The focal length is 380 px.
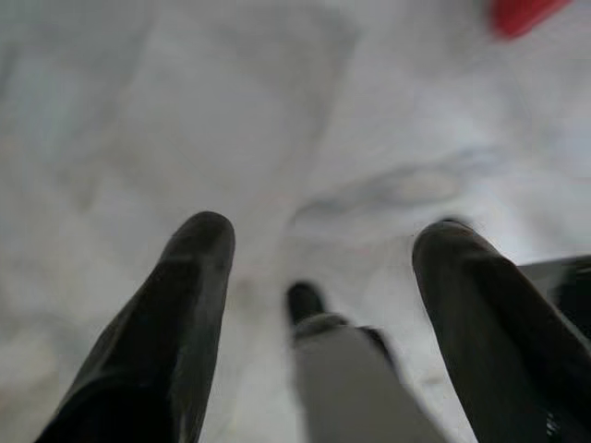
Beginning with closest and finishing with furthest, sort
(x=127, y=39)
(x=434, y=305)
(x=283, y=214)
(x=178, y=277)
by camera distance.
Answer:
(x=178, y=277)
(x=434, y=305)
(x=283, y=214)
(x=127, y=39)

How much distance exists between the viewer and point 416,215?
0.64 meters

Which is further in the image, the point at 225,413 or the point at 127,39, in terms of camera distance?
the point at 127,39

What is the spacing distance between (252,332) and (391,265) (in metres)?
0.26

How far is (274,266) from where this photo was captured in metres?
0.63

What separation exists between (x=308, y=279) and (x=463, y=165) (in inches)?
12.94

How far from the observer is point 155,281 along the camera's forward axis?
68 millimetres

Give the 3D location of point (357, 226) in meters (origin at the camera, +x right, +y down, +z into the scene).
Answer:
(0.104, 0.011, 0.632)

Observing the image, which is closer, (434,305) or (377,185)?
(434,305)

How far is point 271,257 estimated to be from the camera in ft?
2.07

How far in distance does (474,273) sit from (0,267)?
98.7cm

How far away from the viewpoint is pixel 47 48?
2.843ft

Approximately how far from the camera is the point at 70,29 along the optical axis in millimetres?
865

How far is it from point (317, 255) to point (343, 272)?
0.176 ft

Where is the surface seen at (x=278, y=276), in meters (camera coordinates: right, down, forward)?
(-0.031, 0.095, 0.631)

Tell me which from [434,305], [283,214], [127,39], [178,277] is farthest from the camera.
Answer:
[127,39]

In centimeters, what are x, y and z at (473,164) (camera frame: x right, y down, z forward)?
(30.5, -9.6, 63.9)

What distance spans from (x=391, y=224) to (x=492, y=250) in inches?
22.16

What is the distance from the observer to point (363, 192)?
24.80 inches

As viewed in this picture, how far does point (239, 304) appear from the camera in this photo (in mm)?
631

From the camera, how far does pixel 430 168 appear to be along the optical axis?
634 millimetres

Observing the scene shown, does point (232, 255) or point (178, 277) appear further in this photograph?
point (232, 255)

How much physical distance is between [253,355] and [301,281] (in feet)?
0.49
